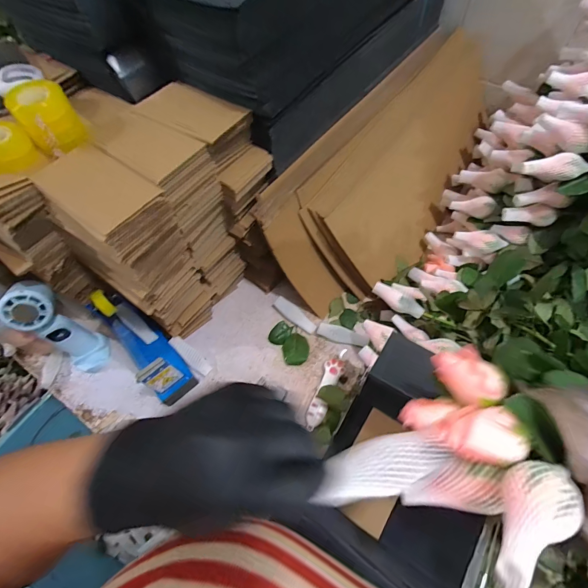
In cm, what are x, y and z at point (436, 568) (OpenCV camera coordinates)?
(17.5, 33.6, 41.2)

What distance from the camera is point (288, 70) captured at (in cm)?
42.0

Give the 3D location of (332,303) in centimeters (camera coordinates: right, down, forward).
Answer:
(7.2, 1.7, 62.0)

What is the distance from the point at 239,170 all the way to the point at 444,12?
60.0 cm

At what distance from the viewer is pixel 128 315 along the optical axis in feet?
1.902

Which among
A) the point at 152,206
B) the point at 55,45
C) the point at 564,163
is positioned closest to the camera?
the point at 152,206

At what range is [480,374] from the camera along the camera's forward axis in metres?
0.220

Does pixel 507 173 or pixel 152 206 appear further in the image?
pixel 507 173

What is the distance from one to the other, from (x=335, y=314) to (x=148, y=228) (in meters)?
0.352

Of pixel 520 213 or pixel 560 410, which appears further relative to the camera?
pixel 520 213

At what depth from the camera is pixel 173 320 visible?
1.823ft

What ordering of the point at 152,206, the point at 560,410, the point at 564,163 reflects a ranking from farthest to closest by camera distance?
the point at 564,163 > the point at 152,206 > the point at 560,410

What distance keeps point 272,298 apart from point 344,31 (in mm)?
442

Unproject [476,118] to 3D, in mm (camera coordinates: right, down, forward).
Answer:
(409, -394, 743)

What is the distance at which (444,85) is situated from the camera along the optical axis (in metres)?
0.642

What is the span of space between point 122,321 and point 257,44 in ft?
1.510

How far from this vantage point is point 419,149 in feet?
2.054

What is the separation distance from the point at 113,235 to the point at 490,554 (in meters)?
0.584

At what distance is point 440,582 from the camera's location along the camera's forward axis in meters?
0.404

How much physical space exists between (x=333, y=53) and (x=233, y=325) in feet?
1.521

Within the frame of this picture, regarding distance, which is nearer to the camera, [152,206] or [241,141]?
[152,206]

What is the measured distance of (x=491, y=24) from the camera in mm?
669

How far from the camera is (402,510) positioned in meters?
0.443
